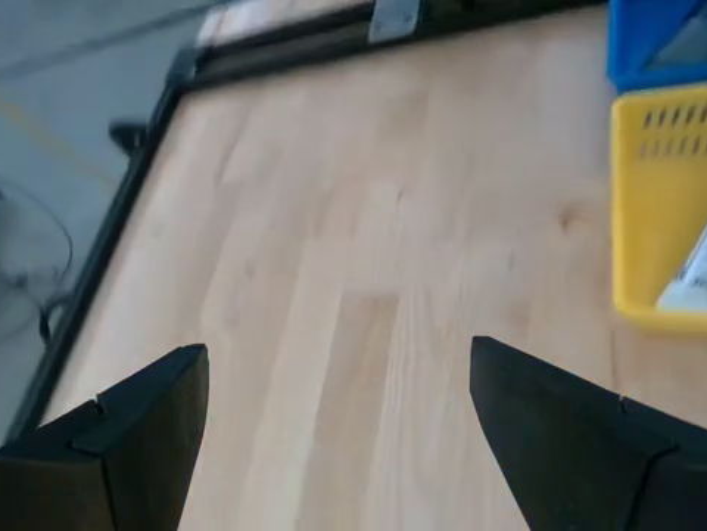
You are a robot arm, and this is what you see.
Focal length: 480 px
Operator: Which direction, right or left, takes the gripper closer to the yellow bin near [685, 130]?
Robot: Right.
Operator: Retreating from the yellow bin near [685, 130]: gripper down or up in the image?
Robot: Down.
